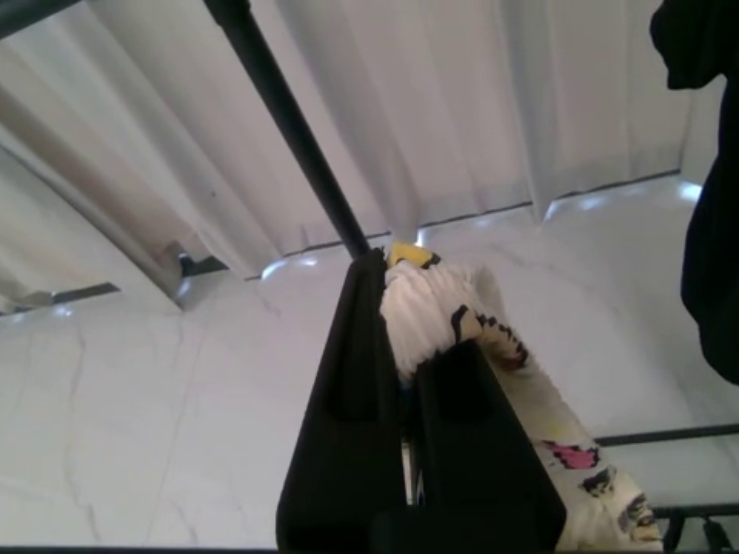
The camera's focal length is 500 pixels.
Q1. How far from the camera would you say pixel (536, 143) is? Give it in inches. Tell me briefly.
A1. Relative to the camera, pixel (536, 143) sits at a depth of 50.3 in.

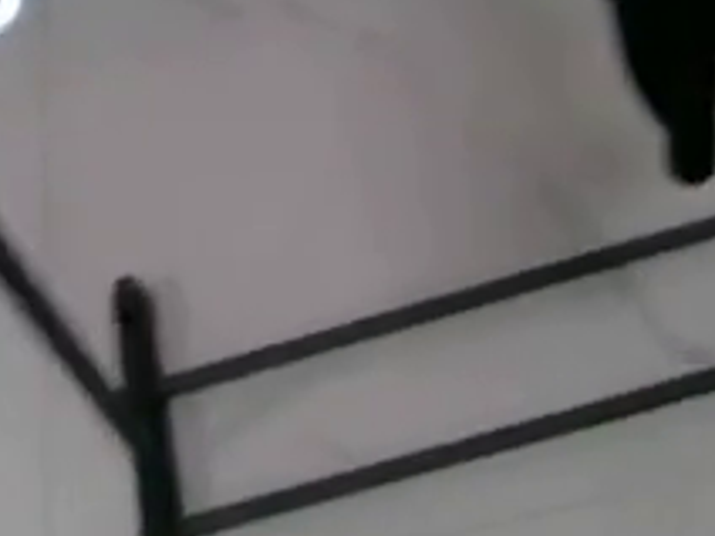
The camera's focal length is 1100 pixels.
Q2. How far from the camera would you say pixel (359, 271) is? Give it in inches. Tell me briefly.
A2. Relative to the camera, pixel (359, 271) sits at a depth of 42.4 in.

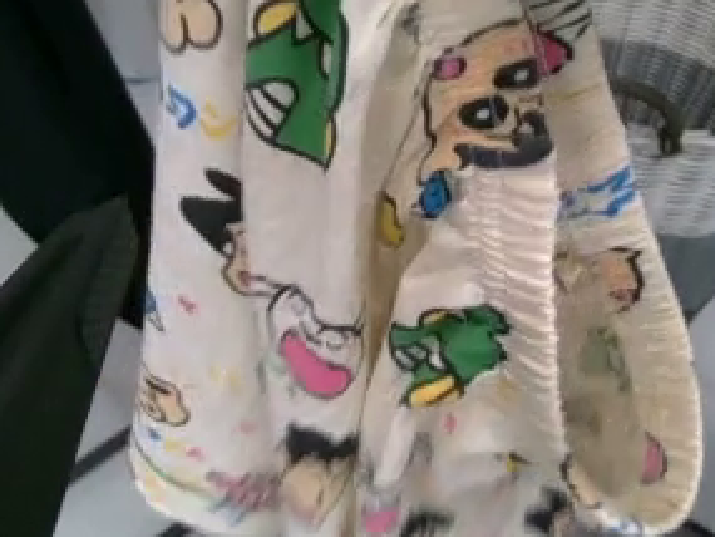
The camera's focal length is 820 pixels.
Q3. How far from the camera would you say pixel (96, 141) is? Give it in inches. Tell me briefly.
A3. Relative to the camera, pixel (96, 141) sits at a depth of 21.3 in.

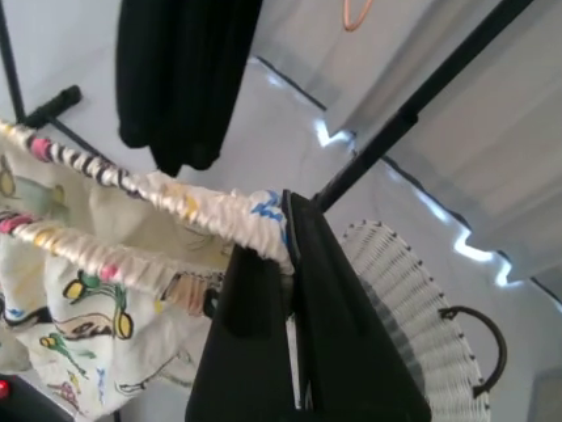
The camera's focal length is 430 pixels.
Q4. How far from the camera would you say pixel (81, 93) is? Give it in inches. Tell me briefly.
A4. Relative to the camera, pixel (81, 93) sits at a depth of 47.6 in.

